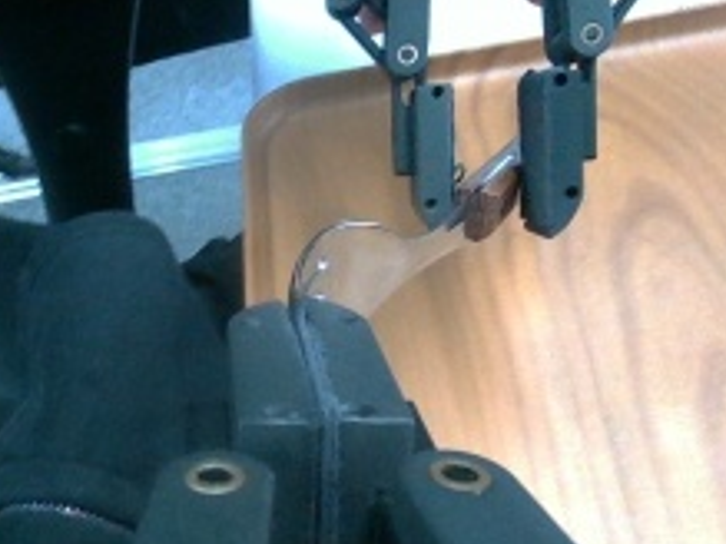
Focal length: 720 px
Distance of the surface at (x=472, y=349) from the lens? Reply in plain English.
The surface at (x=472, y=349) sits about 9.7 inches away.
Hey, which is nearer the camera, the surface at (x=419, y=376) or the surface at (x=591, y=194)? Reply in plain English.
The surface at (x=419, y=376) is nearer the lens.
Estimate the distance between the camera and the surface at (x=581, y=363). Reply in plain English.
Its depth is about 9.5 inches.
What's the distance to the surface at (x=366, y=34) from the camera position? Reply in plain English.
I'd say 7.5 inches.
